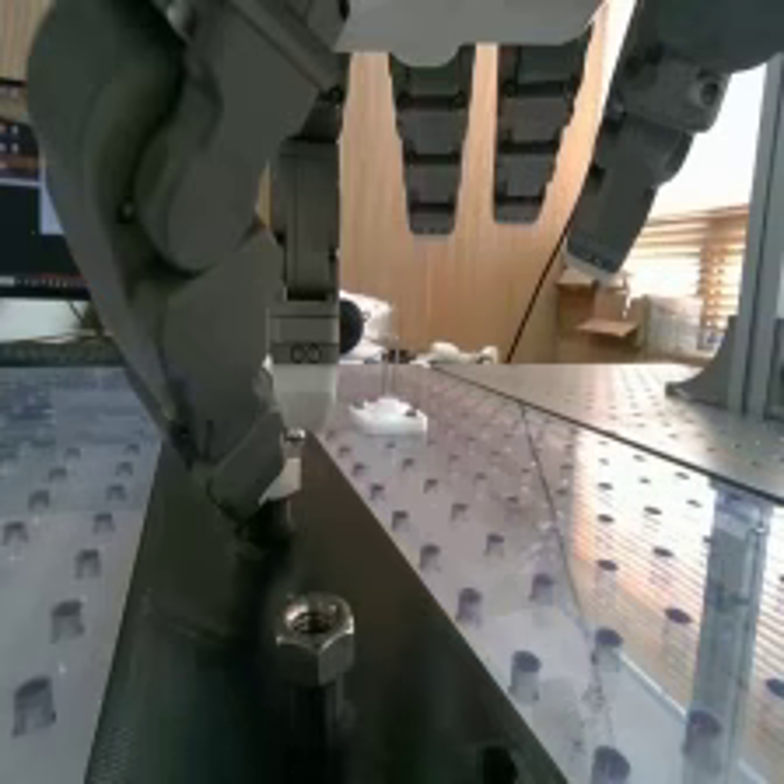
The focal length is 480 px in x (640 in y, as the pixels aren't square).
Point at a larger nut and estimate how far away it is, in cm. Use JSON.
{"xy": [313, 638], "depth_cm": 7.7}
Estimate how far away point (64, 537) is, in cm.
15.2
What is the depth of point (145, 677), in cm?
9.1
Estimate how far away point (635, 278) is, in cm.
307.5
